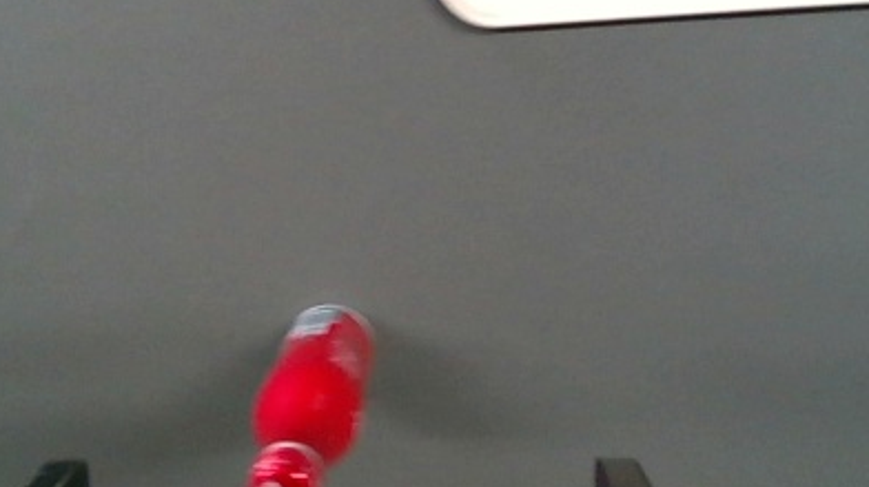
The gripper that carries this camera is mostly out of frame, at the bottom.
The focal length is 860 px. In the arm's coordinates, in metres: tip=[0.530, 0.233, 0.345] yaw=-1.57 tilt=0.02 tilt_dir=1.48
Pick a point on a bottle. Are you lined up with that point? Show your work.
Bottle: at (311, 397)
Going straight down, the gripper lands at: (385, 198)
Gap right in the picture ≈ -0.033 m
Gap up in the picture ≈ -0.075 m
Picture right, in the arm's axes = (cos(yaw), sin(yaw)) = (cos(-1.57), sin(-1.57)) = (0.001, -1.000)
Picture up, in the arm's axes = (-sin(yaw), cos(yaw)) = (1.000, 0.001)
Move = gap right × picture right + gap up × picture up = -0.033 × (0.001, -1.000) + (-0.075) × (1.000, 0.001) = (-0.075, 0.033) m
Goal = tip + move = (0.530, 0.233) + (-0.075, 0.033) = (0.455, 0.266) m
Length of the move = √((-0.075)² + 0.033²) = 0.082 m
Lined up (within 0.02 m)? 0.082 ≥ 0.02, so no
